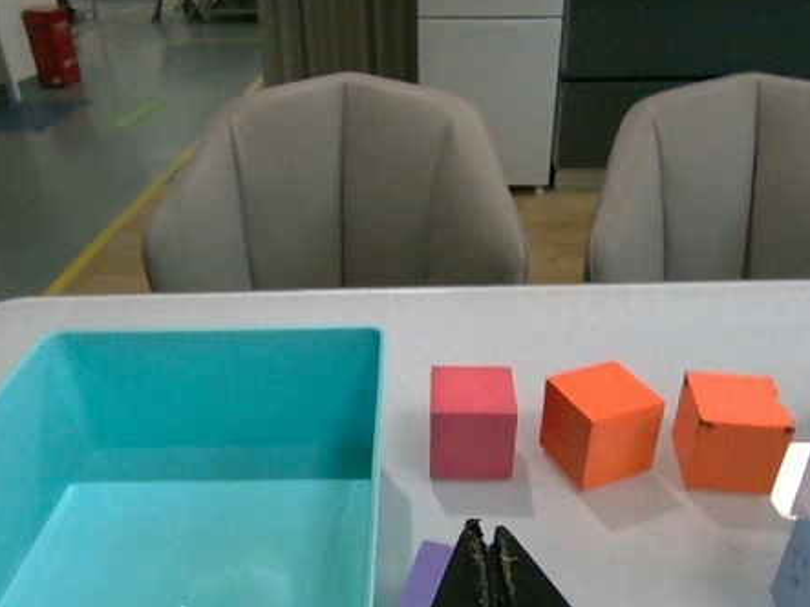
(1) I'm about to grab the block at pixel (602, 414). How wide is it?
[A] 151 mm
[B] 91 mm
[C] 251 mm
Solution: [B] 91 mm
